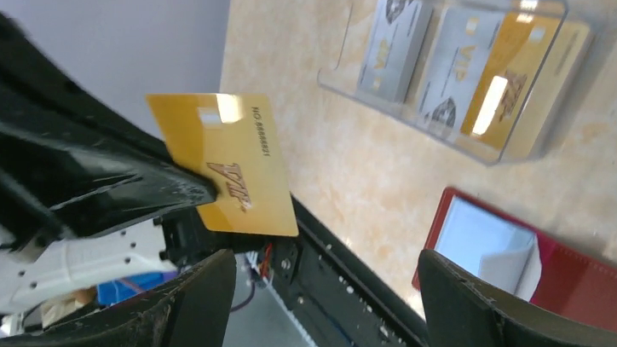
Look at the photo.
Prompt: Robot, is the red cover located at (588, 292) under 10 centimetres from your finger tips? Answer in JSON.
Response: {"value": false}

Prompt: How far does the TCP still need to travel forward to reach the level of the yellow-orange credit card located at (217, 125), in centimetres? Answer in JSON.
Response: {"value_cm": 4.7}

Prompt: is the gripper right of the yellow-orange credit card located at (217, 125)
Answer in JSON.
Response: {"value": true}

